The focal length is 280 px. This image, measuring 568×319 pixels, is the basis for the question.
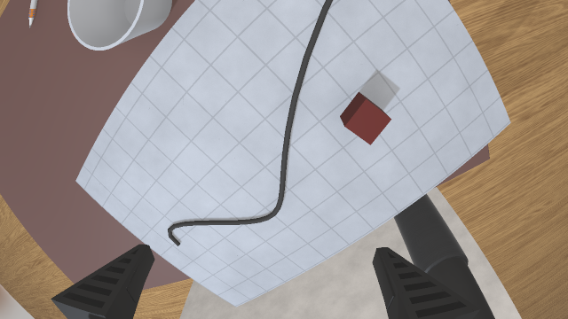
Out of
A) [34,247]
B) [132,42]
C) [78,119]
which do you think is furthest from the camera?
[34,247]

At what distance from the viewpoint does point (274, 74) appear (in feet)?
0.91

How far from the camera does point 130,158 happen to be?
0.33m

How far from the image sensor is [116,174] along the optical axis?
1.126 feet

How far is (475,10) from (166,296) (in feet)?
6.79

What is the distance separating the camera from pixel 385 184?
32.8 centimetres

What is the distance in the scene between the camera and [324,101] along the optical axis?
28.8 cm

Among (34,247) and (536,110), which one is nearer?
(536,110)

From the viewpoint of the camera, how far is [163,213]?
0.37 meters

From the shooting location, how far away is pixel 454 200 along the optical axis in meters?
1.03

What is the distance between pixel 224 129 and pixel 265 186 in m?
0.09

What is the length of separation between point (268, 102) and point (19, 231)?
2371 mm

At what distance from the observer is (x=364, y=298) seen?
0.56 meters

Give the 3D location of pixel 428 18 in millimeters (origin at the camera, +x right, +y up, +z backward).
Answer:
(153, 150, -239)

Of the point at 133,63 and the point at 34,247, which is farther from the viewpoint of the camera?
the point at 34,247

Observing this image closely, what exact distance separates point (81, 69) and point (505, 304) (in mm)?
791

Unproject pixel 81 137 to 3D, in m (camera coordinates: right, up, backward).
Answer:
(-0.291, 0.031, -0.322)
